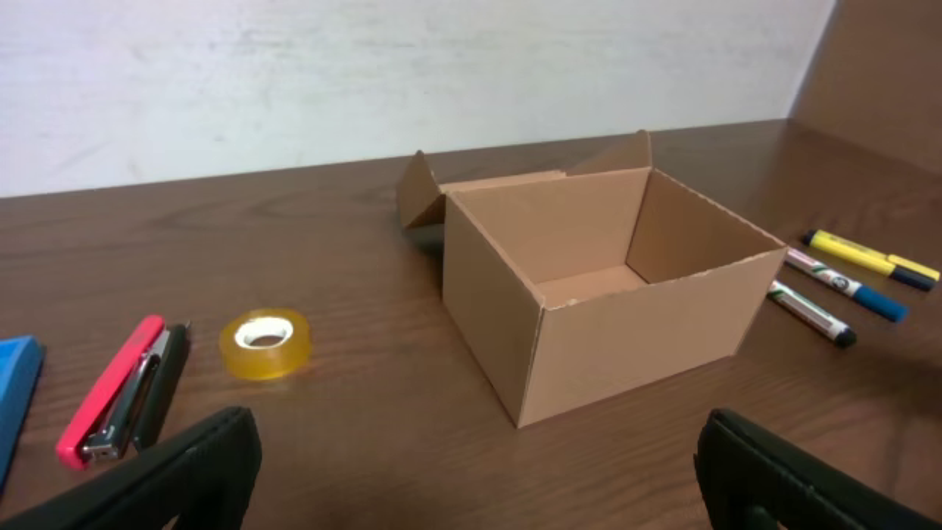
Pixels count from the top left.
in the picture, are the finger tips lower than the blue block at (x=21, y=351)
Yes
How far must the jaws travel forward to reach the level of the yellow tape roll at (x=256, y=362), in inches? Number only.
7.0
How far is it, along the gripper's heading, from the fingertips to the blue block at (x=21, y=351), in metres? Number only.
0.166
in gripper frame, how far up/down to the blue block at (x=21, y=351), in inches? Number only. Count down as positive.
4.0
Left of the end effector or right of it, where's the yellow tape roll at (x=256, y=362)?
left
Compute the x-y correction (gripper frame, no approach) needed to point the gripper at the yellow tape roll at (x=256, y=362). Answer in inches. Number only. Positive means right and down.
-5.5, 4.7
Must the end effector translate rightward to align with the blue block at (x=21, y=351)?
No
